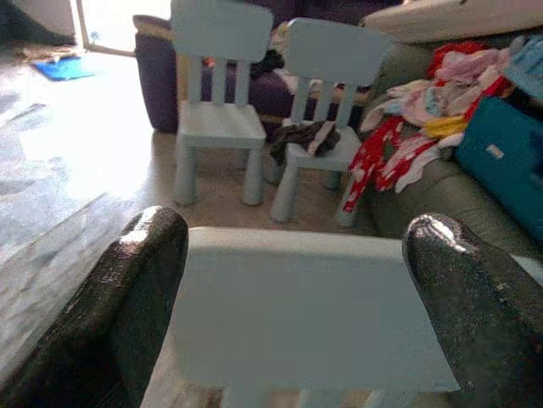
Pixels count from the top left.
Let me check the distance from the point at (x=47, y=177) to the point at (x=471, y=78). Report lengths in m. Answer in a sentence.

The Euclidean distance from the point at (x=47, y=177) to the point at (x=471, y=78) measures 1.475 m.

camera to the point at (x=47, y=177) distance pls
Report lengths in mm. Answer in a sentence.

The point at (x=47, y=177) has a depth from the camera of 1222 mm.

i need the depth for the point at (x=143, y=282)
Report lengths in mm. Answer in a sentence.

The point at (x=143, y=282) has a depth from the camera of 70 mm.

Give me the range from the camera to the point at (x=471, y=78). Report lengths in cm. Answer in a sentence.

From the lens, the point at (x=471, y=78) is about 107.0 cm away.

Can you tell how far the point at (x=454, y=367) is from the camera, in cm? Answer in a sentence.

The estimated depth of the point at (x=454, y=367) from the camera is 7.8 cm.

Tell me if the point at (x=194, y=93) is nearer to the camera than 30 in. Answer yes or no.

no

